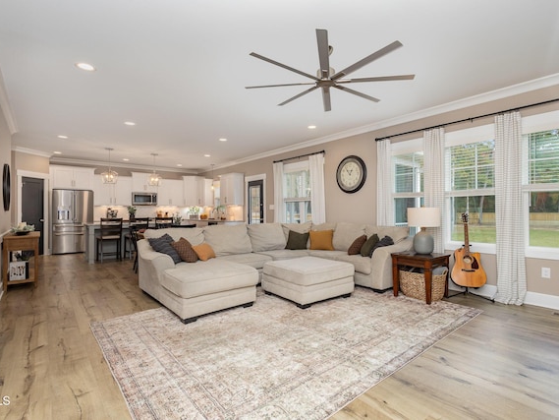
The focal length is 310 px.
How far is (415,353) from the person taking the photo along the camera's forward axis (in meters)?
2.47

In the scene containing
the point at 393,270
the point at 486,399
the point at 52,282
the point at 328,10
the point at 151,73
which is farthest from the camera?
the point at 52,282

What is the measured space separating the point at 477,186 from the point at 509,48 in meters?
1.90

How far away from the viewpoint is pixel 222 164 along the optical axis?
9.83 meters

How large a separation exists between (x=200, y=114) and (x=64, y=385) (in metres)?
3.80

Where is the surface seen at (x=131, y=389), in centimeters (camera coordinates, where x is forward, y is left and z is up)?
(205, 96, -116)

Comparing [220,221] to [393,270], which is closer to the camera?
[393,270]

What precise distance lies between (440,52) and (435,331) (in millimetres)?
2641

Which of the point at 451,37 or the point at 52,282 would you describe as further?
the point at 52,282

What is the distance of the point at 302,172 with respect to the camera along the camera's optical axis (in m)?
7.04

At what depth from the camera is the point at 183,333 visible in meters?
2.96

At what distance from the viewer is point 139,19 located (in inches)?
95.3

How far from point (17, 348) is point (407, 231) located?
4662 millimetres

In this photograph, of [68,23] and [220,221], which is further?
[220,221]

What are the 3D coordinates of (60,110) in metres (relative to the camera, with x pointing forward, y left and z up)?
(4.67, 3.19, 1.45)

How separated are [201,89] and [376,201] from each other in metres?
3.31

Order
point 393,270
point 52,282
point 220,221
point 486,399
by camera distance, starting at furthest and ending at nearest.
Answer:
point 220,221, point 52,282, point 393,270, point 486,399

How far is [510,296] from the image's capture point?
3.69 meters

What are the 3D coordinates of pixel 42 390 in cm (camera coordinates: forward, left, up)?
(207, 152, -116)

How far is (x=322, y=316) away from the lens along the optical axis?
3368mm

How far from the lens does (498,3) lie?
2160 millimetres

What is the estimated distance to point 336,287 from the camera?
154 inches

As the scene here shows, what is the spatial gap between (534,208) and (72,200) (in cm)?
995
